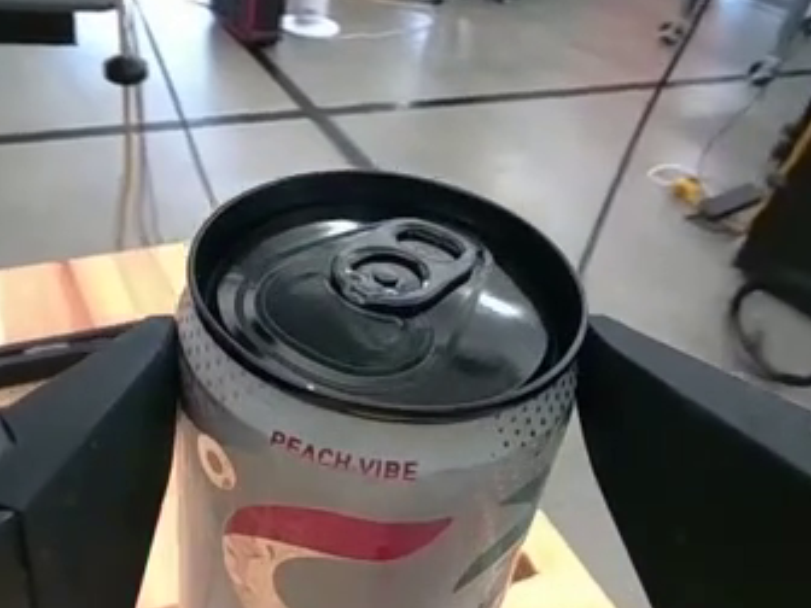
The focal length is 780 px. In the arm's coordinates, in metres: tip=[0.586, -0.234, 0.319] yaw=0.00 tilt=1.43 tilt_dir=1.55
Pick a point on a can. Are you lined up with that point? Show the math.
Can: pixel (384, 305)
Spot straight below the gripper: (387, 345)
Error right in the image ≈ -0.002 m
Error up in the image ≈ -0.002 m
Image right, in the arm's axes = (cos(yaw), sin(yaw)) = (cos(0.00), sin(0.00)) = (1.000, 0.000)
Image up, in the arm's axes = (-sin(yaw), cos(yaw)) = (0.000, 1.000)
Move = error right × image right + error up × image up = -0.002 × (1.000, 0.000) + (-0.002) × (0.000, 1.000) = (-0.002, -0.002) m
New position = tip + move = (0.586, -0.234) + (-0.002, -0.002) = (0.584, -0.236) m
Distance to move = √((-0.002)² + (-0.002)²) = 0.003 m
Lined up (within 0.02 m)? 0.003 < 0.02, so yes
